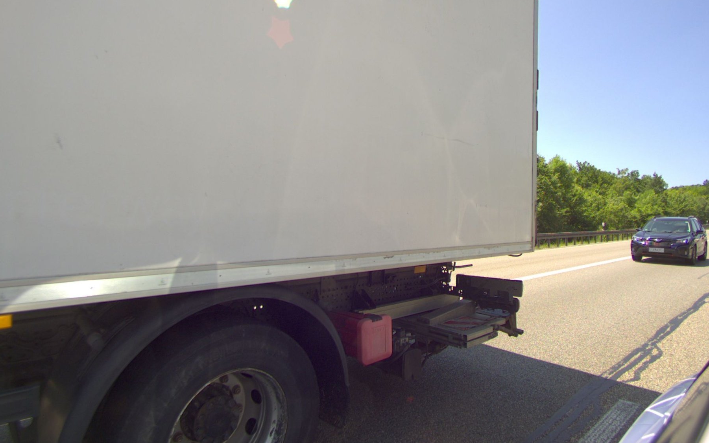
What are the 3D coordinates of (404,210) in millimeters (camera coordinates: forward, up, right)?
(2477, 71, 316)

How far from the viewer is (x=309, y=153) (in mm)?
1877

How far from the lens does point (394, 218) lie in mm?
2385

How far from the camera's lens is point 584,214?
4421 centimetres

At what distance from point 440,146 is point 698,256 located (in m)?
16.1

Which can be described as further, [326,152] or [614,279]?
[614,279]

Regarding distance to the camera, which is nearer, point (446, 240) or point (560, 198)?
point (446, 240)

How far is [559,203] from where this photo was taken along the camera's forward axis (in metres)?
39.6

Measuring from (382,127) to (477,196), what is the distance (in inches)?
45.4

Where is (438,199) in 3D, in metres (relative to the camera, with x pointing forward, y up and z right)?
(2.72, 0.15, 0.59)

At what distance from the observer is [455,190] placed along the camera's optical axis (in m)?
2.88

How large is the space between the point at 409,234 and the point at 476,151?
0.99 meters

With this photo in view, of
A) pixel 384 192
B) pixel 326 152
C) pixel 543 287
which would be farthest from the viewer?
pixel 543 287

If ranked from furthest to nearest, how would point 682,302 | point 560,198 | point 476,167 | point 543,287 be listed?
point 560,198, point 543,287, point 682,302, point 476,167

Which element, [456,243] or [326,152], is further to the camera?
[456,243]

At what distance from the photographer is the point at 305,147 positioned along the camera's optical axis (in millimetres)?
1863

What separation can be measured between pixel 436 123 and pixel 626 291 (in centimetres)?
787

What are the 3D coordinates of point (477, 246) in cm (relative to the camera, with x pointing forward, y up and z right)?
(301, -18, 94)

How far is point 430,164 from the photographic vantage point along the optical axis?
2.67 metres

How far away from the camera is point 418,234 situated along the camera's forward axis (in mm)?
2602

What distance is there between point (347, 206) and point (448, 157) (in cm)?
102

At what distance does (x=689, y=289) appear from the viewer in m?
8.80

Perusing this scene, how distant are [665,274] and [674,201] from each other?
76.5 m
